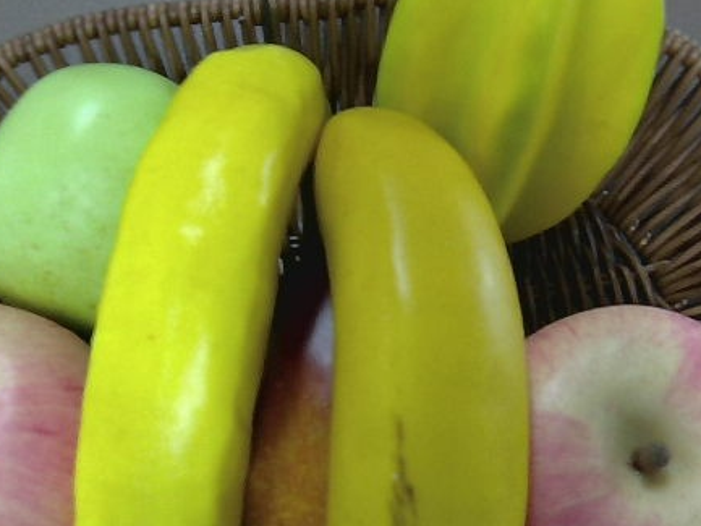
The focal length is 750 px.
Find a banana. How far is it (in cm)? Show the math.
Position in the image: (431, 431)
Opposite edges: (332, 427), (526, 430)
Size in pixels = √((526 − 332)² + (430 − 427)²) = 194 px
Actual size ≈ 4.0 cm
Depth = focal length × actual size / size in pixels = 750 × 4.0 / 194 = 15.5 cm
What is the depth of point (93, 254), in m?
0.191
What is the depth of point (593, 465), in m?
0.163
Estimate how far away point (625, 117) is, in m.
0.203
